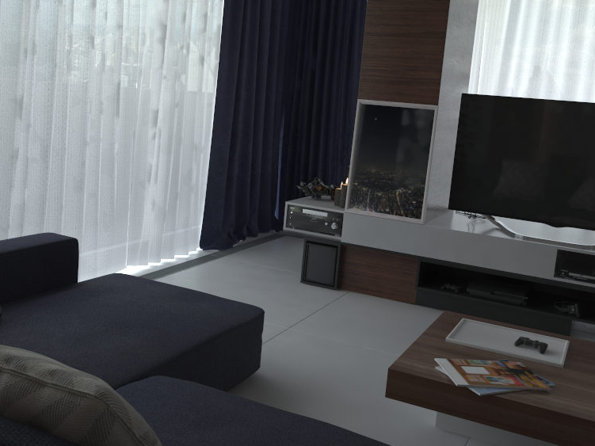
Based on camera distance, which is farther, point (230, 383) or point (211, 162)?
point (211, 162)

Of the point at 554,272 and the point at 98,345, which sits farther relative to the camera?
the point at 554,272

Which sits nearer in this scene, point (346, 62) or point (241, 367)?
point (241, 367)

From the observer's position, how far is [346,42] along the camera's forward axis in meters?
5.71

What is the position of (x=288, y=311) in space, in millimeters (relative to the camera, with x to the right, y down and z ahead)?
(-50, 494, 3940)

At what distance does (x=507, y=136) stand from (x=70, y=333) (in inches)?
110

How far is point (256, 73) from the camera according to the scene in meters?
5.39

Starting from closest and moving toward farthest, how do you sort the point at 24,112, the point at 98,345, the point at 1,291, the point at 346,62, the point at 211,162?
the point at 98,345 < the point at 1,291 < the point at 24,112 < the point at 211,162 < the point at 346,62

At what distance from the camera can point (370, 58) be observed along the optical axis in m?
4.22

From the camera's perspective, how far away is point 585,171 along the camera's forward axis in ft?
13.0

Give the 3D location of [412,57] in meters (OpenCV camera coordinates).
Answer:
(0.68, -0.98, 4.11)

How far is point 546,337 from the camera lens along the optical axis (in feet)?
9.12

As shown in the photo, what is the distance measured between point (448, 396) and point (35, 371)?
4.67 ft

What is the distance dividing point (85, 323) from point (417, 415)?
1.32 meters

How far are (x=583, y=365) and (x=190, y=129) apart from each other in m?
3.08

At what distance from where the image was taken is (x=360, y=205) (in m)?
4.33

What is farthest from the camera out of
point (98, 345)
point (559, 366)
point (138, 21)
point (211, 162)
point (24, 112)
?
point (211, 162)

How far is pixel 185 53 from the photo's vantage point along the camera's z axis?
4.59 m

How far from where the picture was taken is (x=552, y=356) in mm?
2585

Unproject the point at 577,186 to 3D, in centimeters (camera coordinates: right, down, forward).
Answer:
(156, -21, 398)

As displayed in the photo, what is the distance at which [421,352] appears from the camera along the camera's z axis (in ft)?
8.19

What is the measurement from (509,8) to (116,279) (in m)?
3.74

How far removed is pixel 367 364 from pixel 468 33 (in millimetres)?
2396
